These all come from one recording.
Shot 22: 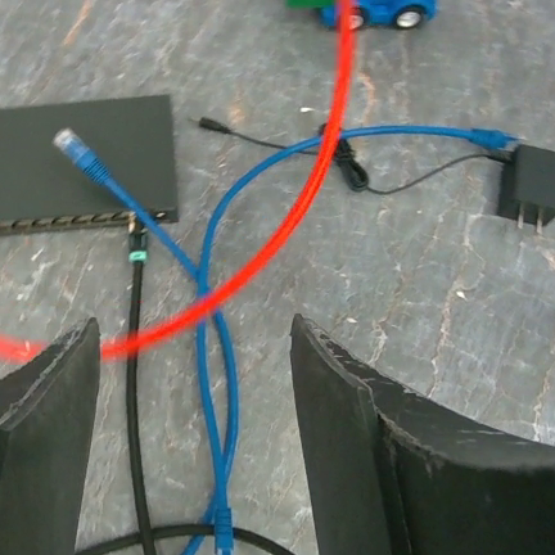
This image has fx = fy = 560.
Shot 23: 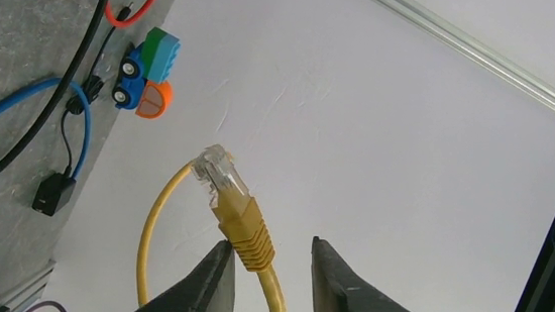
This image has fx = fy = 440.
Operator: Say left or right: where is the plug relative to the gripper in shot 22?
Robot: right
